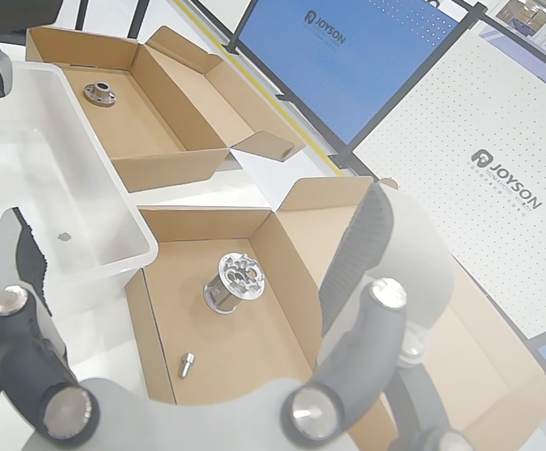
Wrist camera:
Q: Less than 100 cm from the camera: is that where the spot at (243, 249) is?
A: yes
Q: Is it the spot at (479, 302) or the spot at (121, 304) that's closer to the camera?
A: spot at (121, 304)
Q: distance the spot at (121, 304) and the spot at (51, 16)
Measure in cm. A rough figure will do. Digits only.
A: 26
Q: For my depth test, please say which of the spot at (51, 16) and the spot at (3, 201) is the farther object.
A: spot at (3, 201)
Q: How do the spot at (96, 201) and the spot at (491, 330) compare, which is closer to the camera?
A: spot at (96, 201)
